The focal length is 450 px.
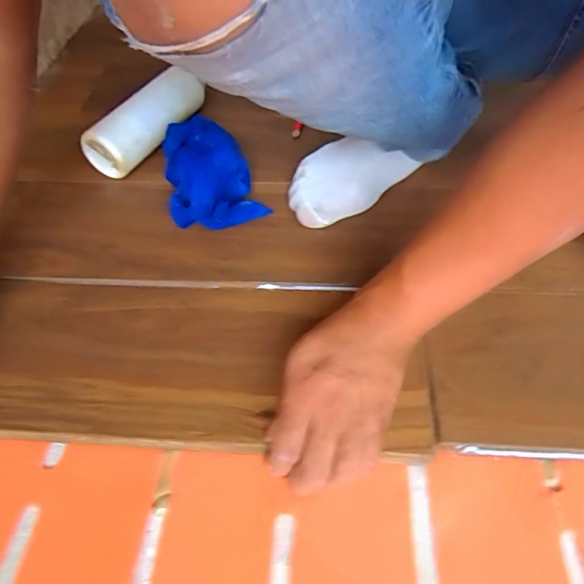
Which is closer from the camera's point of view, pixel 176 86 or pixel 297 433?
pixel 297 433

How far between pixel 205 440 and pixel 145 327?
12.7 centimetres

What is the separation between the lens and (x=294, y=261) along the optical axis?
1.554 ft

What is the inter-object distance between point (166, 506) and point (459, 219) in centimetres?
29.5

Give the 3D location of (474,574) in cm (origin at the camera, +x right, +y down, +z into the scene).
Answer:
(12.5, 19.3, 30.8)

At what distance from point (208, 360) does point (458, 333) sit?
221 mm

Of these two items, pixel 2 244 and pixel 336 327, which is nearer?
pixel 336 327

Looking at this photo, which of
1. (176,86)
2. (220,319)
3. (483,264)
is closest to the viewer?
(483,264)

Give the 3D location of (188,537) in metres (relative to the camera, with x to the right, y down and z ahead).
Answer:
(-0.075, 0.178, 0.327)

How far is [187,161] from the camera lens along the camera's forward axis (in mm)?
481

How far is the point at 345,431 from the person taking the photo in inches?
12.46

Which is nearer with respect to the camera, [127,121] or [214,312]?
[214,312]

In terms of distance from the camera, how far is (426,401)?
36.6 centimetres

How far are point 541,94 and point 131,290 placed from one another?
373mm

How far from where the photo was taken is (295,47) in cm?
22.0

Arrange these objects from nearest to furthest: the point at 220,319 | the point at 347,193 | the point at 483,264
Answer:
the point at 483,264
the point at 220,319
the point at 347,193

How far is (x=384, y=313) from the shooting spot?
1.121 ft

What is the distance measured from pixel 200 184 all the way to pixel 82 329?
7.34 inches

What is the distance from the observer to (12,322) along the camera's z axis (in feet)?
1.386

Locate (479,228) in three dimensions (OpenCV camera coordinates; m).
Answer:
(0.121, -0.041, 0.291)

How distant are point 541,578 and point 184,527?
0.249m

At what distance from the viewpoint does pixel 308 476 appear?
0.306 metres

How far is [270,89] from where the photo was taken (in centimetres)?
26.4
